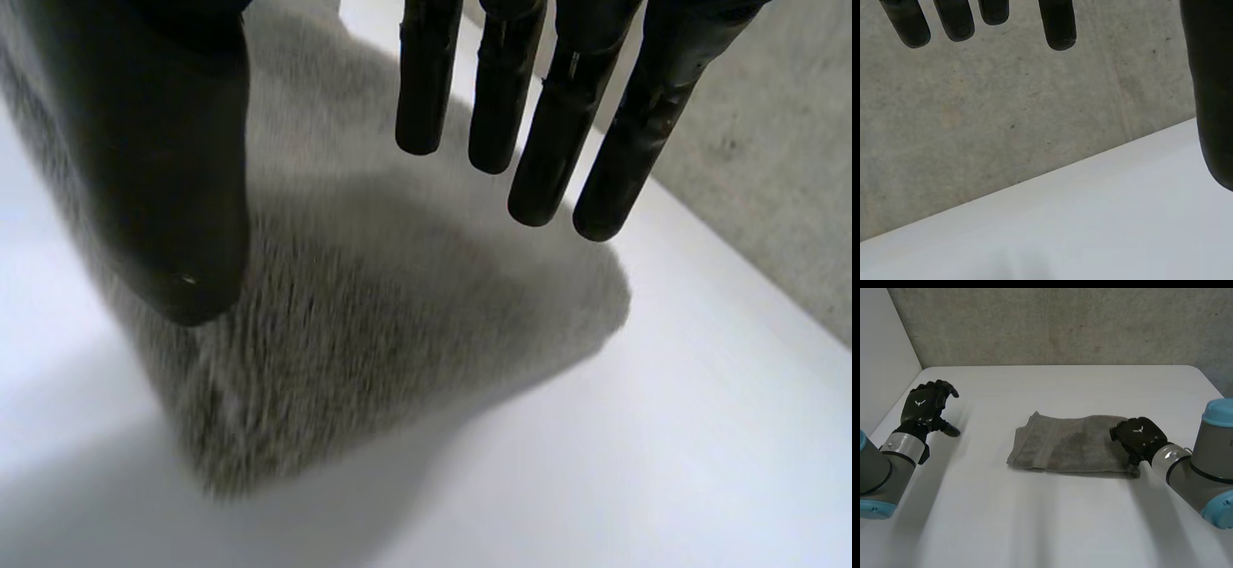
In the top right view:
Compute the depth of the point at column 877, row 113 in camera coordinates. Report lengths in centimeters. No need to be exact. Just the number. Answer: 57
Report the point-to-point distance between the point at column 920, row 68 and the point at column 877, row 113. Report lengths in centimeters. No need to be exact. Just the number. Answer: 10
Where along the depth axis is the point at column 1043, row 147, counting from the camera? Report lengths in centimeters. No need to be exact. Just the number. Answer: 63
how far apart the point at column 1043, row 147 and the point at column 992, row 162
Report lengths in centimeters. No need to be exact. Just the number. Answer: 9
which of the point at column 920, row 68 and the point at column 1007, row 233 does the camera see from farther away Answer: point at column 920, row 68
